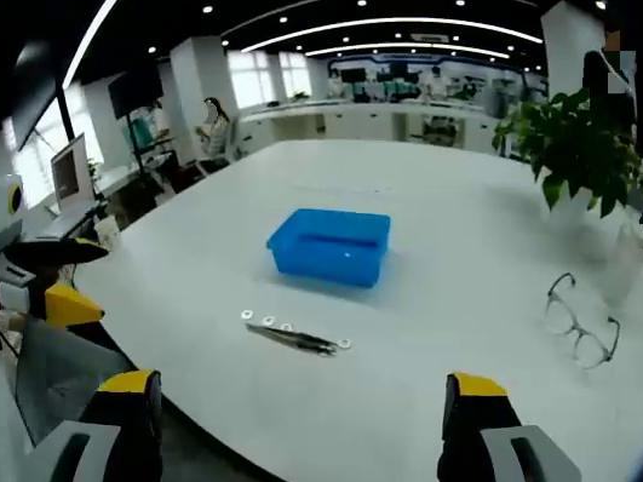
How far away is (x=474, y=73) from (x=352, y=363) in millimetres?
5774

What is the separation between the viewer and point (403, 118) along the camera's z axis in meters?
2.795

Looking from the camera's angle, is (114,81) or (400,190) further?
(114,81)

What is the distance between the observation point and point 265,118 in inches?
118.08

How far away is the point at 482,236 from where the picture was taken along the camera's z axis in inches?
15.99

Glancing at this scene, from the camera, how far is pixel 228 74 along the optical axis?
3566 mm

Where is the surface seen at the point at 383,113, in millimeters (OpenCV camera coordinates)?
(650, -1306, 2344)

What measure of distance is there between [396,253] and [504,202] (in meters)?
0.364

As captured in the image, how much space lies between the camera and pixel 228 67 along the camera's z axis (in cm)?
349.8

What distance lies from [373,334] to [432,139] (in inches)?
176.23

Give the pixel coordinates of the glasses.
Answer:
[577,327]

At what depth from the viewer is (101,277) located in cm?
42.5

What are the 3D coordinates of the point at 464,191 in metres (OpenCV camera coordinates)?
(0.360, -0.125, 0.564)

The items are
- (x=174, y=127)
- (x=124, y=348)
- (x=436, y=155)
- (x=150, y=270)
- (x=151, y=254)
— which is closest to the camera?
(x=124, y=348)

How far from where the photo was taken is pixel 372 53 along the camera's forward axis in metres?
4.714

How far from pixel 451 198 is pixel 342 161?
15.95 inches

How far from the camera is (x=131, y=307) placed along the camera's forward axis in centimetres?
34.3

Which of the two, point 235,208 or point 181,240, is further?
point 235,208
